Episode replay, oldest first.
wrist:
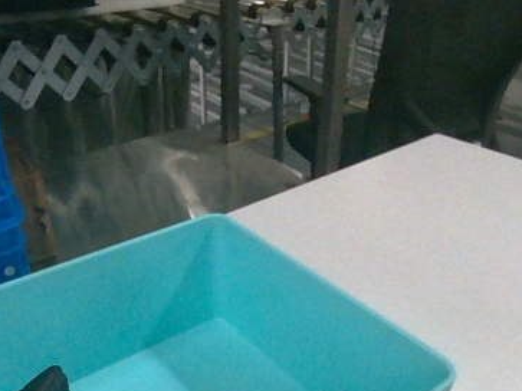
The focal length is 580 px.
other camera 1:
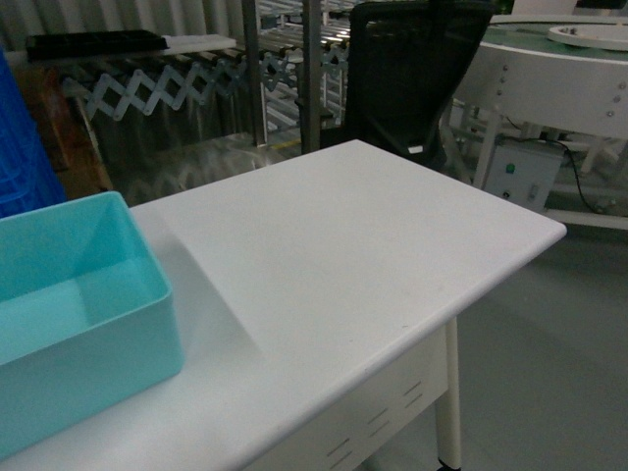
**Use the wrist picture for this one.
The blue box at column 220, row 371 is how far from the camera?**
The blue box at column 220, row 371 sits 0.452 m from the camera.

